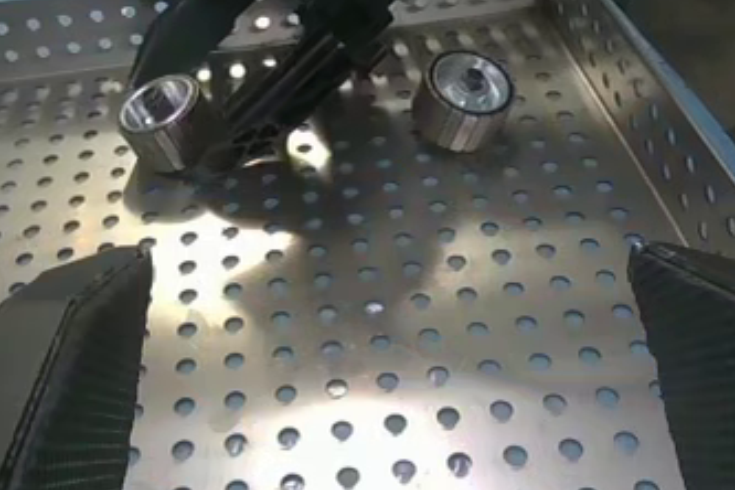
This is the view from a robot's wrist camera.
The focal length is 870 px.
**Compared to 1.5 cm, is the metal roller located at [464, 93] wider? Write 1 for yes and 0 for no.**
1

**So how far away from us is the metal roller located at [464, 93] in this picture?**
roughly 32.1 cm

